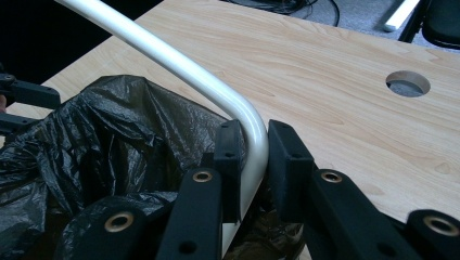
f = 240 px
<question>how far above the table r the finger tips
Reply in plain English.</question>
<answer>To bring its tips level with the table, the hand must descend 16 cm.</answer>
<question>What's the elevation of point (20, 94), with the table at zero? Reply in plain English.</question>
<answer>Measured up from the table, point (20, 94) is at 12 cm.</answer>
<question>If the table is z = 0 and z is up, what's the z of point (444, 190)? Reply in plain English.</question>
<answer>Relative to the table, the height of point (444, 190) is 0 cm.</answer>
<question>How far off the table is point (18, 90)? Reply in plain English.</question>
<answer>Measured up from the table, point (18, 90) is at 13 cm.</answer>
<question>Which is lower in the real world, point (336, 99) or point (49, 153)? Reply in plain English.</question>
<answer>The one that's lower is point (336, 99).</answer>
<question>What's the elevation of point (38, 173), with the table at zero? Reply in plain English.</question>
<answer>Point (38, 173) is 13 cm above the table.</answer>
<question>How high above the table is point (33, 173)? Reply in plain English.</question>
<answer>Measured up from the table, point (33, 173) is at 13 cm.</answer>
